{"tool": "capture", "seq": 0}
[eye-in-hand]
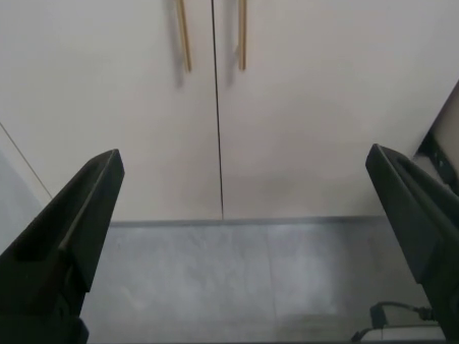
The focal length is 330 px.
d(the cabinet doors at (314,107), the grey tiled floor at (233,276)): 0.525 m
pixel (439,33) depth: 0.493 m
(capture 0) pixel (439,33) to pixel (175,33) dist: 0.392 m
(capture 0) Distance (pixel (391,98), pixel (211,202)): 0.453 m
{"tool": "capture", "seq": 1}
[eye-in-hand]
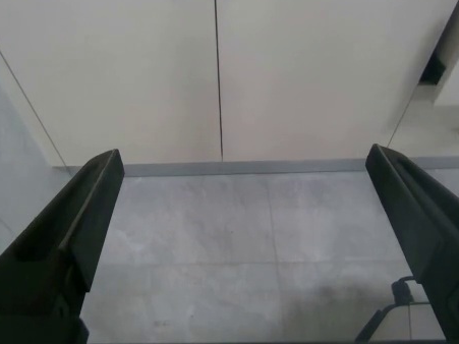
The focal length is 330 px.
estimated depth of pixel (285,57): 0.635 m
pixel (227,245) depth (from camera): 0.838 m
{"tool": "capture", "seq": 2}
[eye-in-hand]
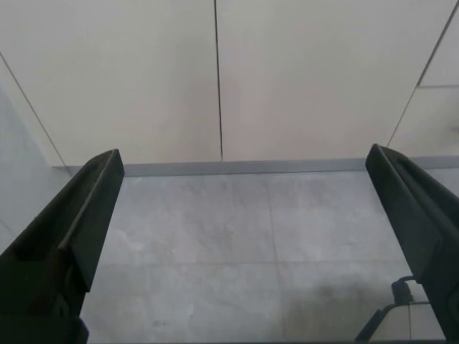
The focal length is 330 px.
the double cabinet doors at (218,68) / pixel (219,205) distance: 0.398 m
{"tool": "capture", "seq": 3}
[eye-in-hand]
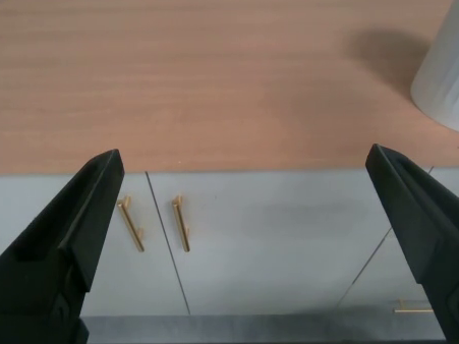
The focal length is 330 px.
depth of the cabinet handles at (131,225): 0.509 m
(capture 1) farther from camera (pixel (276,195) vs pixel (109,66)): pixel (276,195)
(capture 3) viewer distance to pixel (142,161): 0.420 m
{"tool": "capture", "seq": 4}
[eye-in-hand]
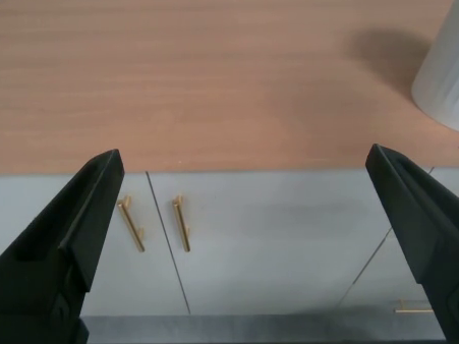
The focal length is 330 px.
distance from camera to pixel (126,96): 0.511 m
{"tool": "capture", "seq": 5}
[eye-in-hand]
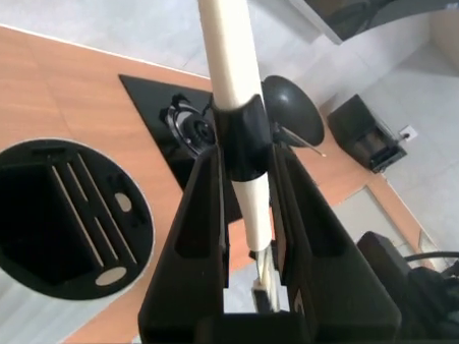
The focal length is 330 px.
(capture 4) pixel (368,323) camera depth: 1.053 m
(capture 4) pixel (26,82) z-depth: 0.540 m
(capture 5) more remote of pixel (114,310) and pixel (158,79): pixel (158,79)
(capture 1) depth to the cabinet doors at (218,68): 0.649 m
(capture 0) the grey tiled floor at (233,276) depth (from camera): 0.902 m
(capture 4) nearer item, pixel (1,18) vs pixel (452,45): pixel (452,45)
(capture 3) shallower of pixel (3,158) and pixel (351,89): pixel (3,158)
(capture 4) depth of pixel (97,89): 0.521 m
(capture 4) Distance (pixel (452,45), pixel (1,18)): 0.856 m
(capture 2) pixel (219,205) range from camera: 0.914 m
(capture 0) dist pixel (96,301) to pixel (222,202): 0.428 m
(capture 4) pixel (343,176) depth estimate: 0.458 m
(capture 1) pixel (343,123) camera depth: 0.770 m
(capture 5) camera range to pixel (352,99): 1.675 m
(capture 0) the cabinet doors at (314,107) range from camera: 0.593 m
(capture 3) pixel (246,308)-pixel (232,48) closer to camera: pixel (232,48)
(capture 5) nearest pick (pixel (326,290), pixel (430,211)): pixel (326,290)
